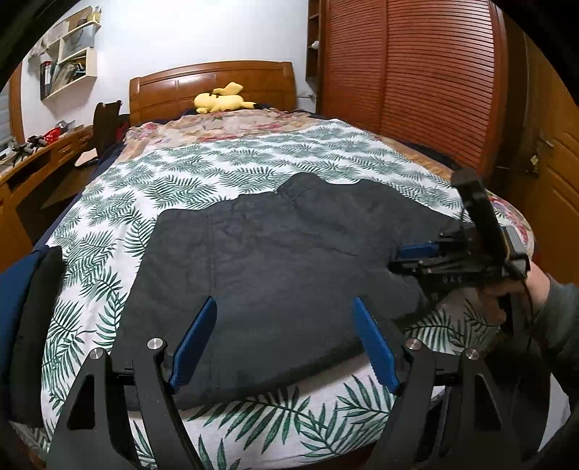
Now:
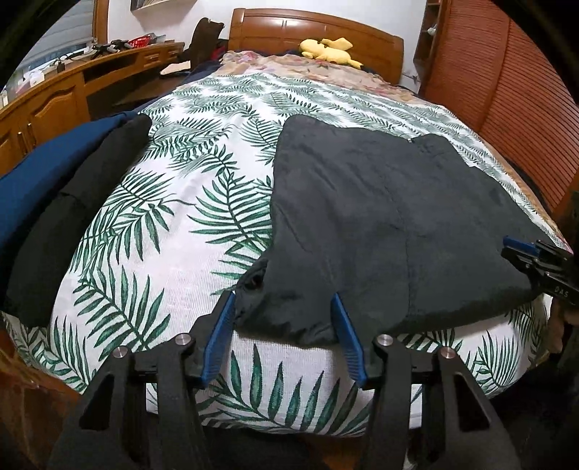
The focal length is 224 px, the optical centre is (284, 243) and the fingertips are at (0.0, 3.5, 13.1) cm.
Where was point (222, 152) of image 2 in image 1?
[109, 275]
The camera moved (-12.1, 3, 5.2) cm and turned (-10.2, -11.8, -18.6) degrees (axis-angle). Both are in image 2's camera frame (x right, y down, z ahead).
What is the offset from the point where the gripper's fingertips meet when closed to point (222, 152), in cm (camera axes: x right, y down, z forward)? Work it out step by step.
Same point in image 1: (109, 275)
Lens distortion: too large to triangulate
Depth by eye ≈ 25.6 cm
Right of the camera ≈ -7.7 cm
Down from the camera ≈ -11.3 cm
Offset = (right, down, depth) − fingertips = (-7.7, -11.3, 25.6) − (0.0, 3.5, 13.1) = (-7.7, -14.8, 12.5) cm
Would closing now pinch that exact spot? no
